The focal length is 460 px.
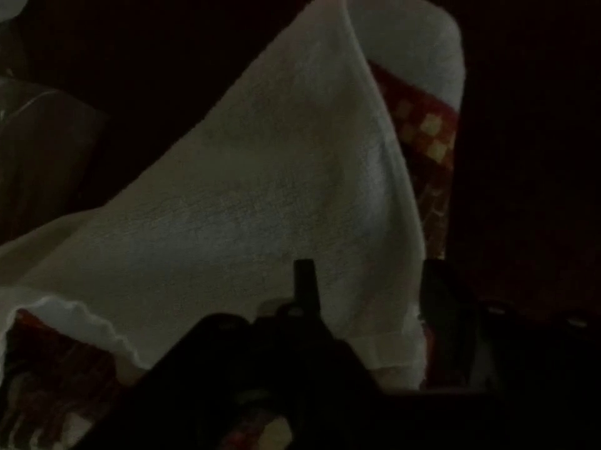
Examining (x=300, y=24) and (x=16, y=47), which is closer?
(x=300, y=24)

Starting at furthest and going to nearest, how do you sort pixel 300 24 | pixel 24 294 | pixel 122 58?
1. pixel 122 58
2. pixel 24 294
3. pixel 300 24

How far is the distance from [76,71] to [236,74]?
3.65 inches

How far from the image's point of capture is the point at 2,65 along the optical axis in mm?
235

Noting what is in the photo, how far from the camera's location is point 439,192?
186 millimetres

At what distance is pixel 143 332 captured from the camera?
0.214m

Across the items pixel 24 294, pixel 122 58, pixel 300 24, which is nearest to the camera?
pixel 300 24

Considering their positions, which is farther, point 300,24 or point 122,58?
point 122,58

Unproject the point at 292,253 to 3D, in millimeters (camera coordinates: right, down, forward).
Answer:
(-3, 12, 199)

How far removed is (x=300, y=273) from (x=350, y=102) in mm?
71

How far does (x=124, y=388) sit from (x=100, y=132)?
0.131 metres

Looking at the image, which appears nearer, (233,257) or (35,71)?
(233,257)

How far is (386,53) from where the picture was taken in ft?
0.589

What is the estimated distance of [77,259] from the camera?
0.213 meters

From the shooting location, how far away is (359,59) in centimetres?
17.4

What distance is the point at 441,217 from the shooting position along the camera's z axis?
0.189 m

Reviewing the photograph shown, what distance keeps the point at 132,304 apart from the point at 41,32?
153mm

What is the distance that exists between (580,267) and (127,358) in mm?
198

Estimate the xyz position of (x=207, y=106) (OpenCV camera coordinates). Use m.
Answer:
(-0.045, -0.057, 0.219)

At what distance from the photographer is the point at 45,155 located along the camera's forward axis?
0.783 ft

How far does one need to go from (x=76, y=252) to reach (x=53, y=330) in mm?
40

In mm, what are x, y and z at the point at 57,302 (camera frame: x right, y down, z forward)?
(-107, 34, 200)

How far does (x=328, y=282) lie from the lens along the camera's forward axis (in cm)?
20.0
